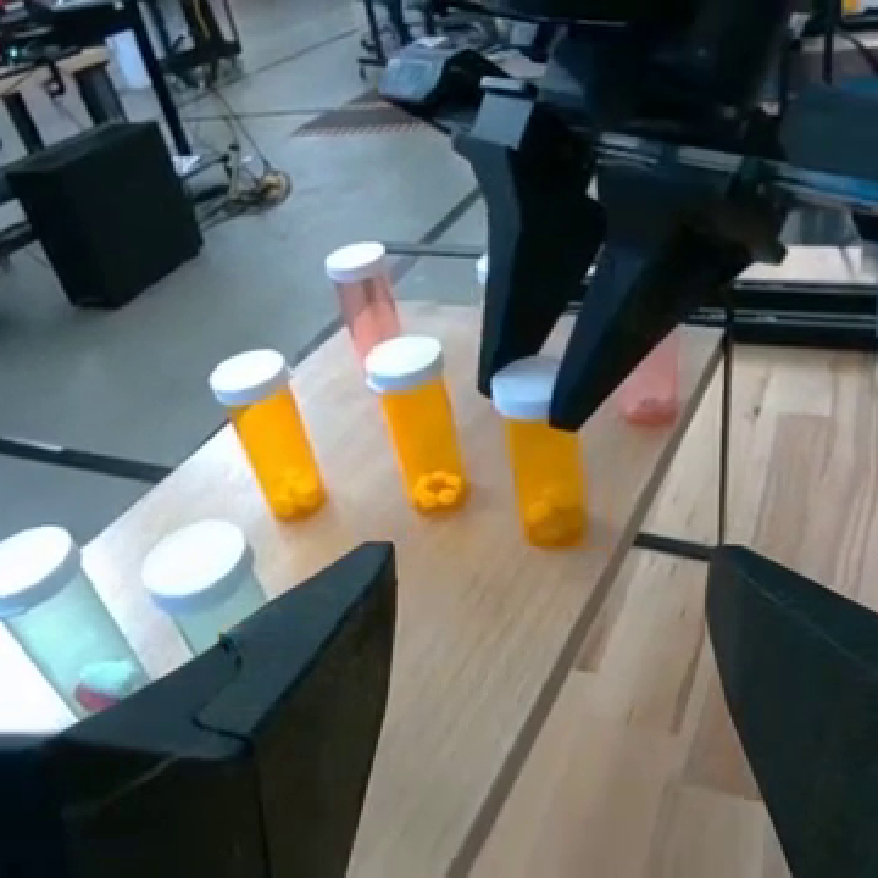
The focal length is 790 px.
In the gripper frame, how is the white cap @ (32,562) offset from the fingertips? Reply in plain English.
The hand-frame displacement from the fingertips to the white cap @ (32,562) is 134 mm to the left, 45 mm down and 89 mm forward.
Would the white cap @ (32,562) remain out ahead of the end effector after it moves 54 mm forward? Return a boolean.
true
